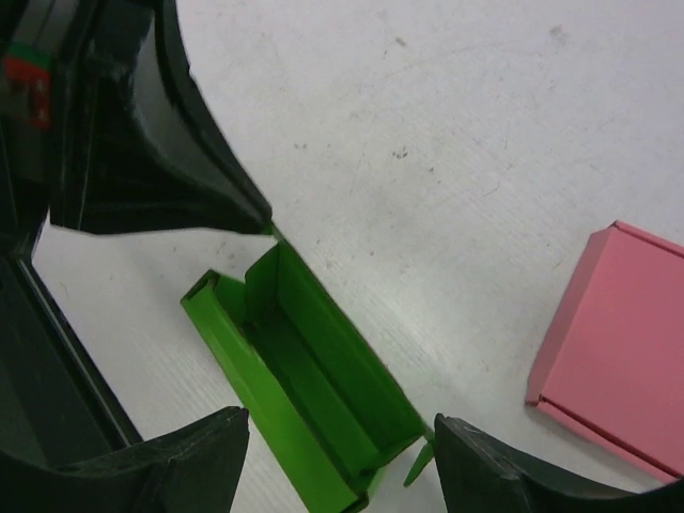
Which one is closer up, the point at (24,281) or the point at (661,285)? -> point at (661,285)
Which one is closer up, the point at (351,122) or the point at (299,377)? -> point at (299,377)
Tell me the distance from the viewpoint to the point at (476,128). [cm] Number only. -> 31.5
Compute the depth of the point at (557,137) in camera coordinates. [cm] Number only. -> 30.6
